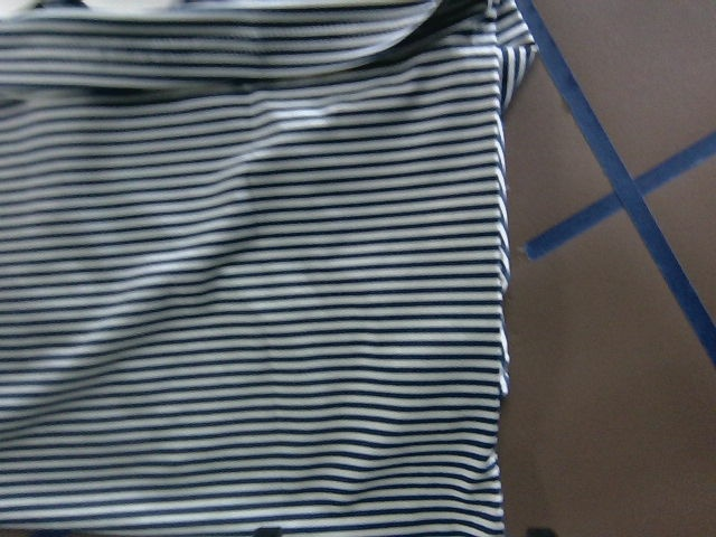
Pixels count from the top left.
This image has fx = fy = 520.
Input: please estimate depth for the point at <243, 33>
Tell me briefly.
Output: The point at <243, 33> is at a depth of 26.6 centimeters.
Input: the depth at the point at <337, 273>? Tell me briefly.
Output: The point at <337, 273> sits 27.6 centimeters from the camera.
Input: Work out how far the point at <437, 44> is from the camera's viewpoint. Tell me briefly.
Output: Relative to the camera, the point at <437, 44> sits at a depth of 26.8 centimeters.
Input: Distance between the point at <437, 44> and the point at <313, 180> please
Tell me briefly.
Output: The distance from the point at <437, 44> to the point at <313, 180> is 9.5 centimeters.
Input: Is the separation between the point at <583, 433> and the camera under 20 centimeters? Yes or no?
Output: no
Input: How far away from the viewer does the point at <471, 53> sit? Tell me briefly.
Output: Seen from the camera, the point at <471, 53> lies at a depth of 26.8 centimeters.
